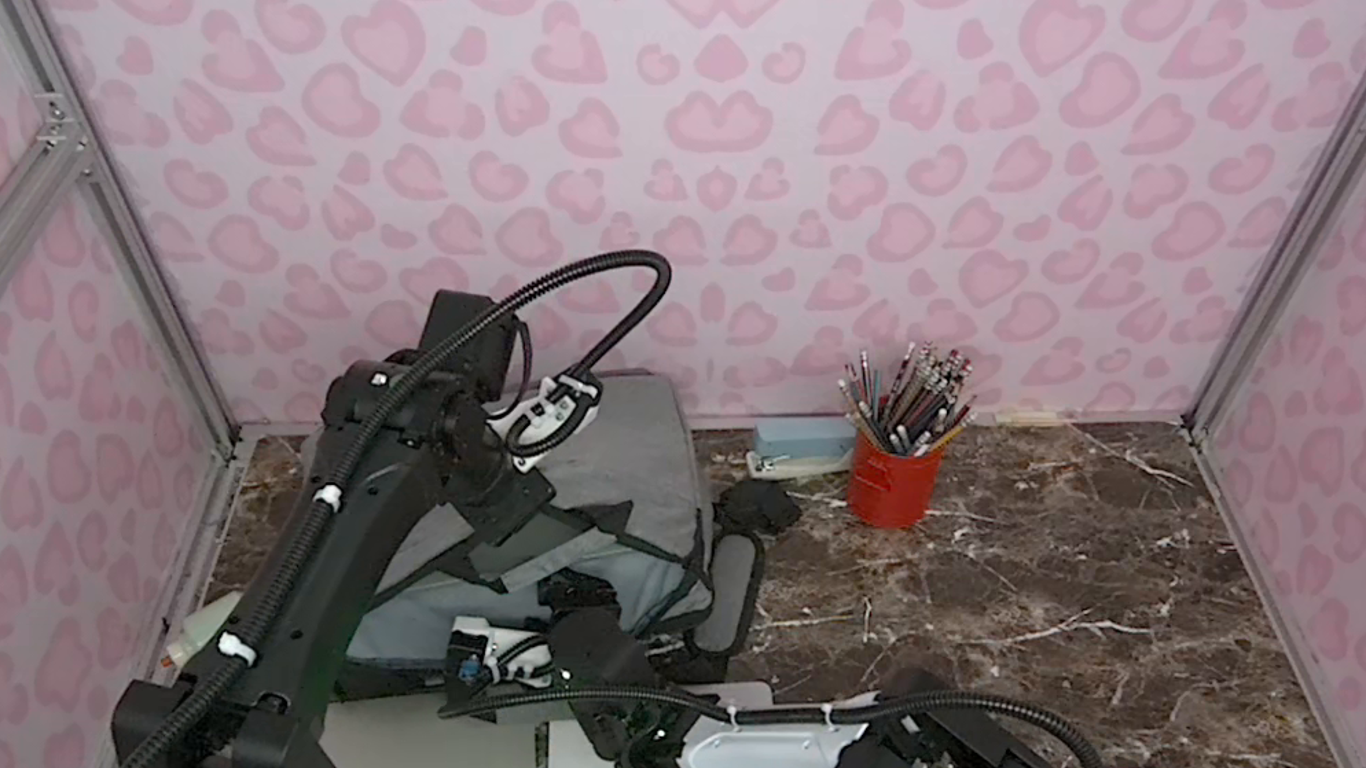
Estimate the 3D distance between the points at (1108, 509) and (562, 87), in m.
0.74
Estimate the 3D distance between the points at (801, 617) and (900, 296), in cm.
38.0
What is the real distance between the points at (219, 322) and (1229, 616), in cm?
113.1
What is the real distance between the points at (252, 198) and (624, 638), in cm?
62.6
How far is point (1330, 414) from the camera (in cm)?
105.7
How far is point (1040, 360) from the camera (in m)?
1.21
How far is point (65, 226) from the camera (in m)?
0.98
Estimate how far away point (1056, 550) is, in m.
1.11
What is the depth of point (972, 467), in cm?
119.5
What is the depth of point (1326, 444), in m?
1.06
